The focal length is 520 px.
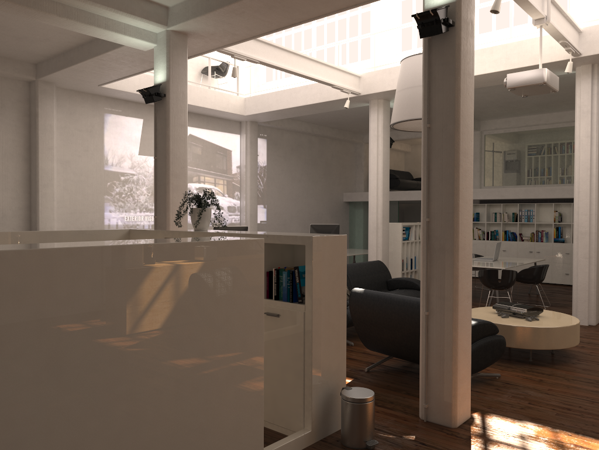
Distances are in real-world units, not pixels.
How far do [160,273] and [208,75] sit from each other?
11723 mm

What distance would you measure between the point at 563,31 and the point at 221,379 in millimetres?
8067

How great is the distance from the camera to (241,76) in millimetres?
16253

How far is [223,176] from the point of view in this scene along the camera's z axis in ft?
51.7

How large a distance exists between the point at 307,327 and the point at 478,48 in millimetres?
9372

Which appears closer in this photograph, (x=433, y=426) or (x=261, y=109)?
(x=433, y=426)

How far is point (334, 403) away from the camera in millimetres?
5033

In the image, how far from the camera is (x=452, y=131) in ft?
16.7

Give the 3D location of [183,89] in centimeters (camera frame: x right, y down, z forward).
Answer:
(-187, -218, 836)

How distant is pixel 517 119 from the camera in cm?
1698

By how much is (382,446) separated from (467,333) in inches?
57.0

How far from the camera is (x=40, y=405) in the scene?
2911 millimetres

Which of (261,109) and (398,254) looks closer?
(398,254)

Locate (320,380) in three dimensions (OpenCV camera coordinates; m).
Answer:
(0.19, 1.45, 4.85)

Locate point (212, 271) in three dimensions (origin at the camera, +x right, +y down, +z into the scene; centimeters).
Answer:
(-64, 34, 385)

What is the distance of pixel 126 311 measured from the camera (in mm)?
3313

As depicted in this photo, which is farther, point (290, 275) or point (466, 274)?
point (466, 274)

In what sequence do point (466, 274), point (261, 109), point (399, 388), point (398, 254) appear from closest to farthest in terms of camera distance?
1. point (466, 274)
2. point (399, 388)
3. point (398, 254)
4. point (261, 109)

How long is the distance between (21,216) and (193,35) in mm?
6008

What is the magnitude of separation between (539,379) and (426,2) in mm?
4817

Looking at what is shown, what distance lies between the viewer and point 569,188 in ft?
49.8

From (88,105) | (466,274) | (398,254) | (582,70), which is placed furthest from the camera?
(398,254)

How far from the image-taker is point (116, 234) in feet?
21.5
